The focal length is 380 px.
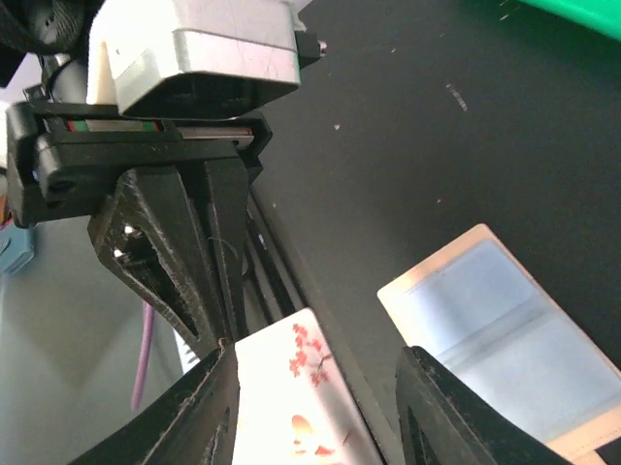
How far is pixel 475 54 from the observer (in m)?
0.382

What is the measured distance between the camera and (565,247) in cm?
27.5

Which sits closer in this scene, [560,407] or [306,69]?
[560,407]

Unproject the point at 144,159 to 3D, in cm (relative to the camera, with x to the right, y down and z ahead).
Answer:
(-5.7, -2.6, 13.3)

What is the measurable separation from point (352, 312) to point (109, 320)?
343 millimetres

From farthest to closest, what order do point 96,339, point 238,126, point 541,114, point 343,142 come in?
point 96,339 > point 343,142 > point 541,114 > point 238,126

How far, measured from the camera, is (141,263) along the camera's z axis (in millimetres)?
166

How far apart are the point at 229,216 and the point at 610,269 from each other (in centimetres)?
26.3

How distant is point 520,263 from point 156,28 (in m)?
0.287

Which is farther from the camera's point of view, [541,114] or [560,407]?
[541,114]

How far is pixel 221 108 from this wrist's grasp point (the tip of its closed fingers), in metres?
0.085

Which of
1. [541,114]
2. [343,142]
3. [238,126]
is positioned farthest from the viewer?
[343,142]

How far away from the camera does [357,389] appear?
307 millimetres

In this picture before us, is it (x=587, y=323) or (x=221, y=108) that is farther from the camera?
(x=587, y=323)

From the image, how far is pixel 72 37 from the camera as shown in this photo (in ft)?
0.525

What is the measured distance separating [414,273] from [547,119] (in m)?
0.173

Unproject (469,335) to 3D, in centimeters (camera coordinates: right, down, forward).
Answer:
(12.0, 7.5, 27.9)

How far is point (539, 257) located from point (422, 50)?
265mm

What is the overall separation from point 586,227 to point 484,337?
110 mm

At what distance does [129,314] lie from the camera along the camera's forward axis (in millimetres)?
478

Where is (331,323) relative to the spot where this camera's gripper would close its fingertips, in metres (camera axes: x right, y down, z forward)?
(0.019, 0.047, 0.246)

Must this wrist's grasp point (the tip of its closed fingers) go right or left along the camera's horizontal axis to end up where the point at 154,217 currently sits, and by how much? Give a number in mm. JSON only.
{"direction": "left", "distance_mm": 56}

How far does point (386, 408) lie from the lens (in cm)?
29.1

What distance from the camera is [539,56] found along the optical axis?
34.6cm

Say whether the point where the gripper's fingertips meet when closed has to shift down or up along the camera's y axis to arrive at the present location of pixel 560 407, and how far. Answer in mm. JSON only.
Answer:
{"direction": "down", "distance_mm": 77}

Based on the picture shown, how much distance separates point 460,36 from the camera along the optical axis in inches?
15.79

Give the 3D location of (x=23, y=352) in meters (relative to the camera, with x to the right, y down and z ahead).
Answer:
(-0.425, 0.178, 0.564)
